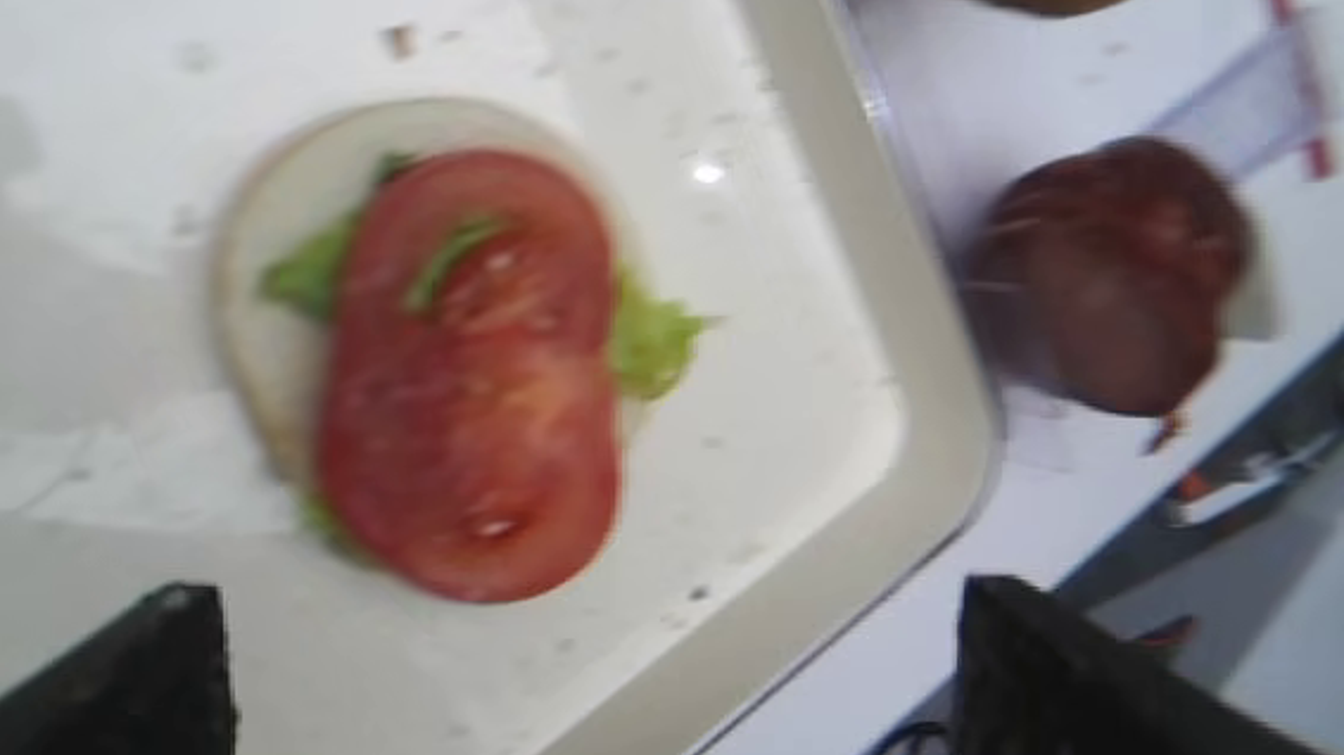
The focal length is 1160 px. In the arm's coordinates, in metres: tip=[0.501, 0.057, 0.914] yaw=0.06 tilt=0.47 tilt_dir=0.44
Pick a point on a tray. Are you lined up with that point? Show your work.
Tray: pixel (65, 62)
Where the gripper would land: (342, 439)
Gap right in the picture: about -0.039 m
Gap up in the picture: about 0.068 m
Picture right, in the arm's axes = (cos(yaw), sin(yaw)) = (cos(0.06), sin(0.06)) = (0.998, 0.060)
Picture up, in the arm's axes = (-sin(yaw), cos(yaw)) = (-0.060, 0.998)
Move = gap right * picture right + gap up * picture up = -0.039 * (0.998, 0.060) + 0.068 * (-0.060, 0.998) = (-0.043, 0.066) m
Target = tip + move = (0.501, 0.057) + (-0.043, 0.066) = (0.458, 0.123) m
Length of the move = sqrt((-0.043)^2 + 0.066^2) = 0.079 m
Lined up (within 0.02 m)? 0.079 >= 0.02, so no
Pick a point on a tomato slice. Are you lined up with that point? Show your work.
Tomato slice: pixel (466, 454)
Where the gripper would land: (342, 439)
Gap right in the picture: about 0.024 m
Gap up in the picture: about -0.004 m
Picture right, in the arm's axes = (cos(yaw), sin(yaw)) = (cos(0.06), sin(0.06)) = (0.998, 0.060)
Picture up, in the arm's axes = (-sin(yaw), cos(yaw)) = (-0.060, 0.998)
Move = gap right * picture right + gap up * picture up = 0.024 * (0.998, 0.060) + (-0.004) * (-0.060, 0.998) = (0.024, -0.003) m
Target = tip + move = (0.501, 0.057) + (0.024, -0.003) = (0.525, 0.054) m
Length of the move = sqrt(0.024^2 + (-0.003)^2) = 0.024 m
Lined up (within 0.02 m)? 0.024 >= 0.02, so no
